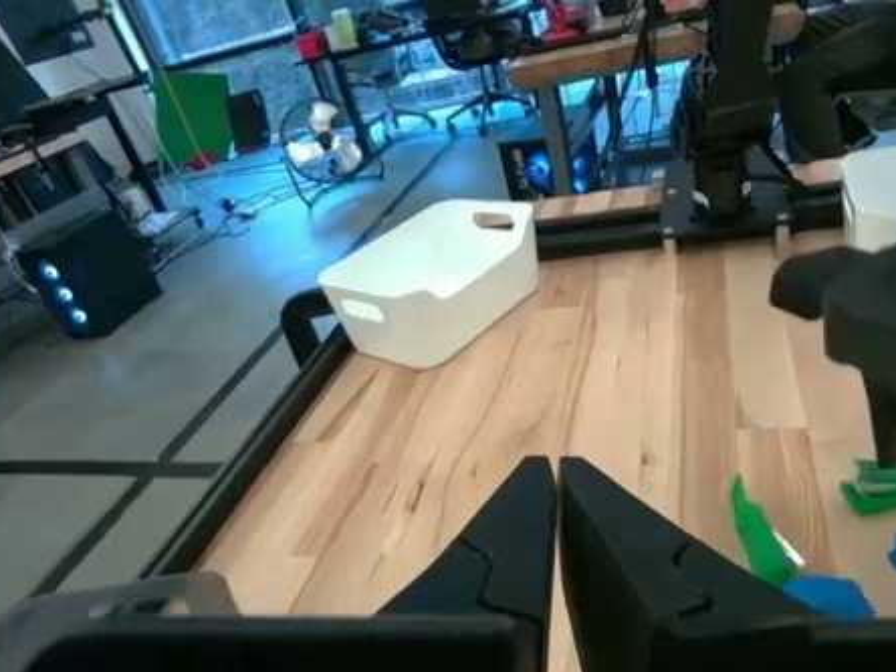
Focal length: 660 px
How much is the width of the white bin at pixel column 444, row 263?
0.212 metres
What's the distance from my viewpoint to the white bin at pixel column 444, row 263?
0.723 metres
